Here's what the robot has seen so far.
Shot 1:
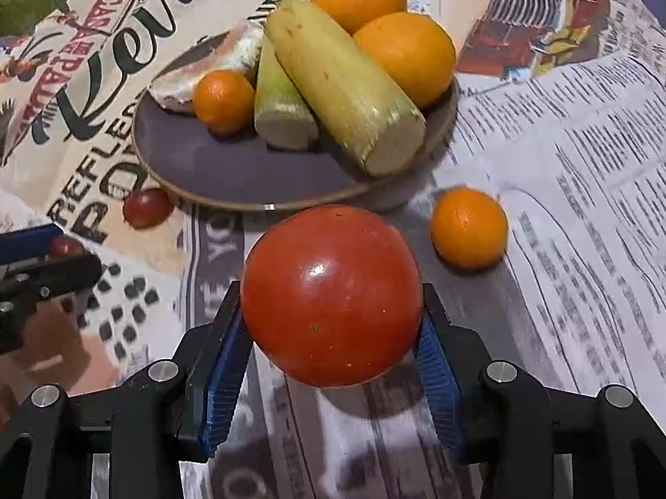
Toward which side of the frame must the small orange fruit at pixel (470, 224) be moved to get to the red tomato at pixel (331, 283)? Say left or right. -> left
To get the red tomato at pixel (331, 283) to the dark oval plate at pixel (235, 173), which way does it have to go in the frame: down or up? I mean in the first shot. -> up
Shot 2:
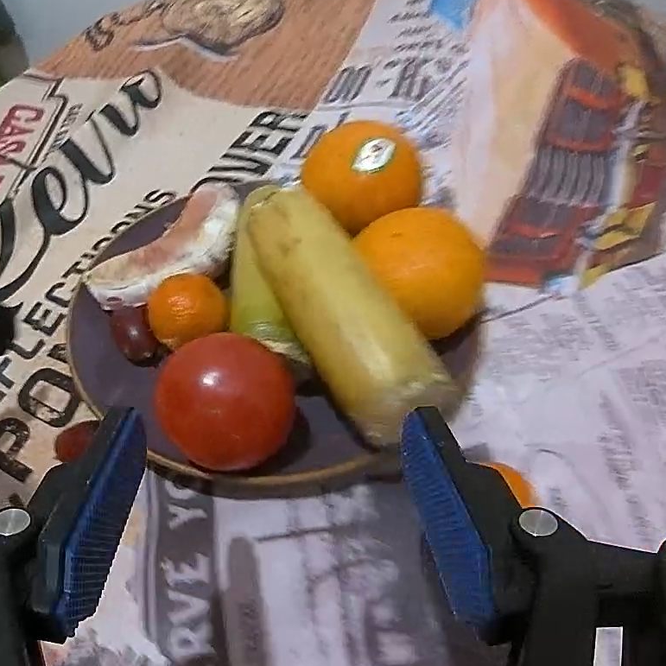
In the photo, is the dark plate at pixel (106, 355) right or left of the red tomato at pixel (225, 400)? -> left
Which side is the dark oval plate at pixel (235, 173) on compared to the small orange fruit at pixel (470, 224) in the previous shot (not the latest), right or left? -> left
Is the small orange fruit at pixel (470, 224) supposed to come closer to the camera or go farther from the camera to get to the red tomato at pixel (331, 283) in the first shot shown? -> closer
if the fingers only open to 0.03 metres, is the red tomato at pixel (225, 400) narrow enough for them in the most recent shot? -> nope
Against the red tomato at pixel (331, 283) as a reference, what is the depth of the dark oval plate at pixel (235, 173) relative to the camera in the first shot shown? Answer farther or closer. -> farther
